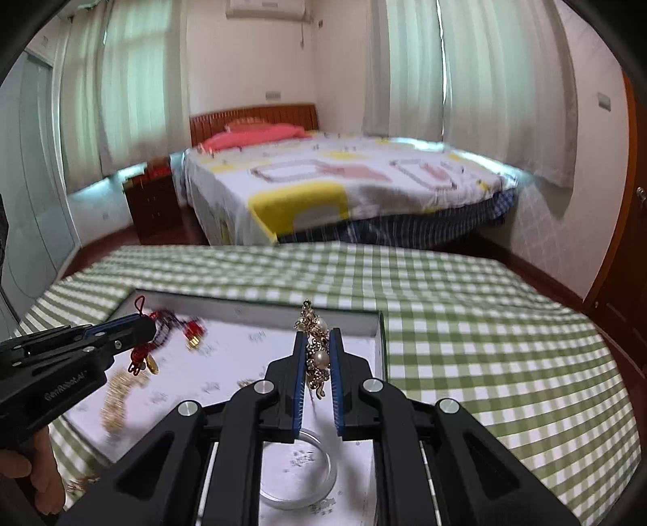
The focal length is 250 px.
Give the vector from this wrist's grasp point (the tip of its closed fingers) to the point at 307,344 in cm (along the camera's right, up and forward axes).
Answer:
(-0.6, 0.4, -1.2)

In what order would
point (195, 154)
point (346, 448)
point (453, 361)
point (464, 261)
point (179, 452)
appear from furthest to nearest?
point (195, 154) > point (464, 261) > point (453, 361) > point (346, 448) > point (179, 452)

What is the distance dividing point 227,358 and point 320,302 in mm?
122

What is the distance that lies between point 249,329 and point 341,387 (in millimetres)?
206

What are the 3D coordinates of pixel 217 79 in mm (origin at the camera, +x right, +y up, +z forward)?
(-976, 1955, 1712)

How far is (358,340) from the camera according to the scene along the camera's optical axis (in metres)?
0.250

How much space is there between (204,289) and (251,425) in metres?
0.302

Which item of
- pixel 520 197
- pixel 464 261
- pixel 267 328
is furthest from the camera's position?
pixel 520 197

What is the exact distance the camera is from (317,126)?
2.462 metres

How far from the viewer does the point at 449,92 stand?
1073mm

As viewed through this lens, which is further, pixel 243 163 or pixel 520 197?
pixel 520 197

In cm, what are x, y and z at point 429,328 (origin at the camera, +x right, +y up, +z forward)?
(12.6, -5.7, 25.4)

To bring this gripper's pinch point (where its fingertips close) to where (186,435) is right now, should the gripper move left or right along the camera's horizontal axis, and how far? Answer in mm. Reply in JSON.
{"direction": "left", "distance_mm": 38}

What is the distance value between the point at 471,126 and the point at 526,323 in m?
1.406

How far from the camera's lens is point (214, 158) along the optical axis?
1.250m

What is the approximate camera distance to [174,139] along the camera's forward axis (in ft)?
5.682

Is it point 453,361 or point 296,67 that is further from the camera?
point 296,67

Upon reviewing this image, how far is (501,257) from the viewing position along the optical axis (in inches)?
49.51

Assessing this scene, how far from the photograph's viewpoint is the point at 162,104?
149.9 cm

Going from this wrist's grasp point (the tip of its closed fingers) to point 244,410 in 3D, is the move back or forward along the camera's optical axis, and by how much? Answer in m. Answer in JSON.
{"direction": "back", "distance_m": 0.064}

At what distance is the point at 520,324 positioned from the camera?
24.4 centimetres

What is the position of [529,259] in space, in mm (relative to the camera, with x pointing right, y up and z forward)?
(1297, 110, 1094)

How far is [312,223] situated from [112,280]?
43.3cm

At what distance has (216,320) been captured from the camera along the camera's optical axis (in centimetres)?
27.7

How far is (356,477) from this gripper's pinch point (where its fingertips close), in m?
0.115

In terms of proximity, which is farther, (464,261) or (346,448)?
(464,261)

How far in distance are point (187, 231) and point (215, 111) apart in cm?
126.4
